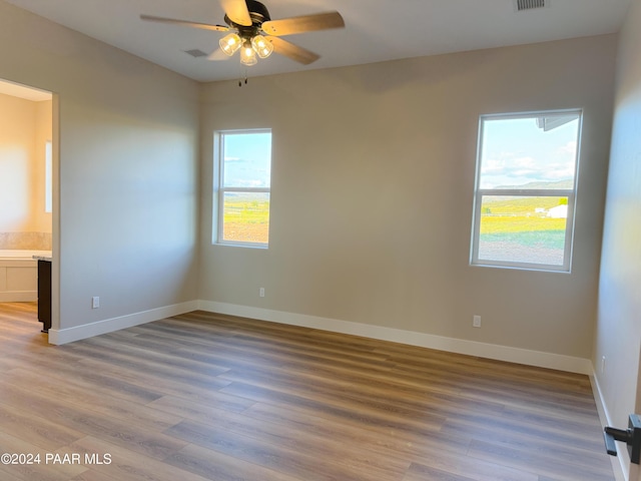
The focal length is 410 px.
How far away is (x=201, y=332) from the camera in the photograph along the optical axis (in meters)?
4.62

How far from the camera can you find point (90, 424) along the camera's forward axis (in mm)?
2557

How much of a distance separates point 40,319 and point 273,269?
2.56 metres

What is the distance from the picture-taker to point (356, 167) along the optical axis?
15.2 feet

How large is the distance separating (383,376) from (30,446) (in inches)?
97.7

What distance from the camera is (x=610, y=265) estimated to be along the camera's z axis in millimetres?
3029

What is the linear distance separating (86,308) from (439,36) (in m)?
4.36

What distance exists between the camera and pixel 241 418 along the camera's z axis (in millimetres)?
2705

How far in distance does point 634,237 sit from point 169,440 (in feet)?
9.39

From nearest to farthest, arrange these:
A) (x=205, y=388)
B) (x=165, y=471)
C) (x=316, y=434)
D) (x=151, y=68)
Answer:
(x=165, y=471)
(x=316, y=434)
(x=205, y=388)
(x=151, y=68)

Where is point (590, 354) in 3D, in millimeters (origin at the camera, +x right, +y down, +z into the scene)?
(2445, 1030, 3715)

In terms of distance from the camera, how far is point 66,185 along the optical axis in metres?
3.95

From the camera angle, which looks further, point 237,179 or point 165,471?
point 237,179

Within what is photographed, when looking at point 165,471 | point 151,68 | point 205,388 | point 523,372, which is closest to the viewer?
point 165,471

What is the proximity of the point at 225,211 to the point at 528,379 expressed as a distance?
159 inches

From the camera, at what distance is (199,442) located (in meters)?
2.40

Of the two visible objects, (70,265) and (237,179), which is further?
(237,179)

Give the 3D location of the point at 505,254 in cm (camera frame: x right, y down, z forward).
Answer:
(185, 14, 410)

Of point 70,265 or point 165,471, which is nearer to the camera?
point 165,471

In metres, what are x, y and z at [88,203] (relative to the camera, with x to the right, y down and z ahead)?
(-2.36, -0.37, 4.18)

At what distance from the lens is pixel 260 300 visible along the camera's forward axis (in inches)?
207

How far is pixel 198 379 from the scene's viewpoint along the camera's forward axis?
10.9ft

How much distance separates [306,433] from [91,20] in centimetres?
391
